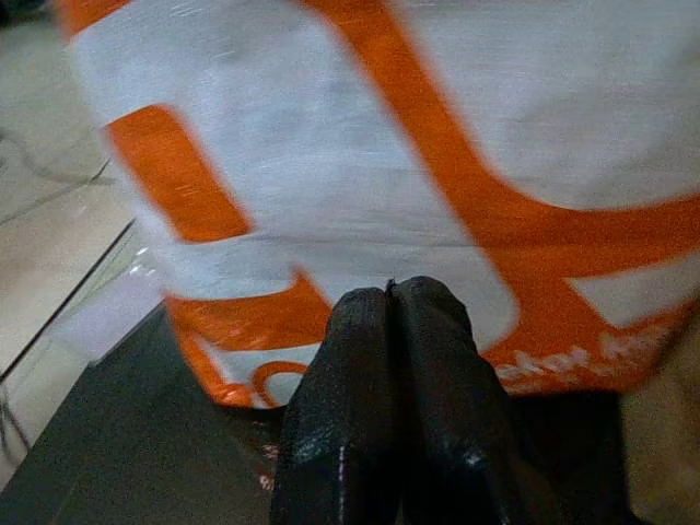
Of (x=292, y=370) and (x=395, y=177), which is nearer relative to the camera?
(x=395, y=177)

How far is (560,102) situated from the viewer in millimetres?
133

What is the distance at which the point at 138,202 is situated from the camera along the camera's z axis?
18.7 centimetres

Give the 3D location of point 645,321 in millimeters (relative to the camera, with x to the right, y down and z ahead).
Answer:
(129, 28, 192)

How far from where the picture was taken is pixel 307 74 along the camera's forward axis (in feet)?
0.459

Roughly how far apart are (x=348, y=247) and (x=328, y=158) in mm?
37

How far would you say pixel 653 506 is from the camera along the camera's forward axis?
205 mm

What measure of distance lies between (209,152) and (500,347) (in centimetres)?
14.8

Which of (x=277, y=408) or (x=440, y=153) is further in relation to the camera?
(x=277, y=408)

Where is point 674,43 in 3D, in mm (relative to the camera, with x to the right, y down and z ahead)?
(89, -59, 122)

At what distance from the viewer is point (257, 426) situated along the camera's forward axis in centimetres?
27.8

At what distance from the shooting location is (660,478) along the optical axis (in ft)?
0.661

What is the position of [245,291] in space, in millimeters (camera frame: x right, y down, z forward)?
(-47, 16, 198)

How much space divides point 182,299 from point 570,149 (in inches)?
6.95

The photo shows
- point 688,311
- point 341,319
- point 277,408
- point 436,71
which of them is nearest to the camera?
point 341,319

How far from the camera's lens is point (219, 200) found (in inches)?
6.76

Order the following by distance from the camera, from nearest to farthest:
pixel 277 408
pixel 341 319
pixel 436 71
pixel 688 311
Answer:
pixel 341 319
pixel 436 71
pixel 688 311
pixel 277 408

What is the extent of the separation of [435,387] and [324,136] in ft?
0.352

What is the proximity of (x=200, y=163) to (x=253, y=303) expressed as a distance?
2.68 inches

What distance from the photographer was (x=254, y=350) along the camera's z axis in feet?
0.735

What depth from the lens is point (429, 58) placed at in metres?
0.131

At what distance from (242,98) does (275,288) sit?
8.0 centimetres

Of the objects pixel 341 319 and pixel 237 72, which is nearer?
pixel 341 319
